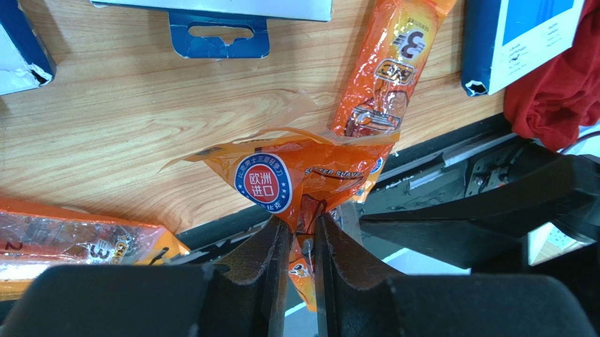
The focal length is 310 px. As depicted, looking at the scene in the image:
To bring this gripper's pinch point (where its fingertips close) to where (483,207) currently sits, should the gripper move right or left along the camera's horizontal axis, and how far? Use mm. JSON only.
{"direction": "right", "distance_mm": 94}

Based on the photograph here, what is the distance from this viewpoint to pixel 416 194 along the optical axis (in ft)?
1.188

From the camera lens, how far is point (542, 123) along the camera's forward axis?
383 millimetres

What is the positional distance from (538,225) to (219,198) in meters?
0.197

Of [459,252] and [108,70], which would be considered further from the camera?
[459,252]

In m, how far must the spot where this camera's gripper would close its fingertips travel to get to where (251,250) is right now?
0.064

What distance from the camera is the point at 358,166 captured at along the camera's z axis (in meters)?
0.125

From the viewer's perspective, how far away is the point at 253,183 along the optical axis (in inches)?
4.56

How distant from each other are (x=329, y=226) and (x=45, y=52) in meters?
0.138

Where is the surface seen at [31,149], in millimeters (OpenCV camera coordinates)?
(-144, -12, 159)

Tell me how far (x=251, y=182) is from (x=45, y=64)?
98 mm

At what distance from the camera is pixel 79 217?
17.8cm

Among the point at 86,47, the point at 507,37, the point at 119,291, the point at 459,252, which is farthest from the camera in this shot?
the point at 507,37

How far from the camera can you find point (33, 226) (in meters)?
0.161

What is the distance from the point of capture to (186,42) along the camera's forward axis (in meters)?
0.148

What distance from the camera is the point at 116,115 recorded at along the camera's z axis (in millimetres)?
171

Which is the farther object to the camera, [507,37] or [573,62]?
[573,62]

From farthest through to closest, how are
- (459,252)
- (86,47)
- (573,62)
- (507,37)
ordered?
(573,62), (507,37), (459,252), (86,47)

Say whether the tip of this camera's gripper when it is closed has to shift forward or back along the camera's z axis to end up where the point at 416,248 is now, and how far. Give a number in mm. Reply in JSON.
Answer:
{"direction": "forward", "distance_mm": 50}

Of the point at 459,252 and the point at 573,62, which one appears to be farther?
the point at 573,62

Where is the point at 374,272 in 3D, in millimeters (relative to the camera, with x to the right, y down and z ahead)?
(16, 23, 70)

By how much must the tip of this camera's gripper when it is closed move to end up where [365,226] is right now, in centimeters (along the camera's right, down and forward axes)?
(4.1, 1.7, 5.1)

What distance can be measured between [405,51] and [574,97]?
275mm

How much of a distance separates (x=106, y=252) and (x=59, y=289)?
182 mm

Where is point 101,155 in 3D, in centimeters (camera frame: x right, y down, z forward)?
(-11.9, -0.9, 17.7)

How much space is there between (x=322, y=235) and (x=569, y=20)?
340 millimetres

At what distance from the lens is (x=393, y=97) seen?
23.4 centimetres
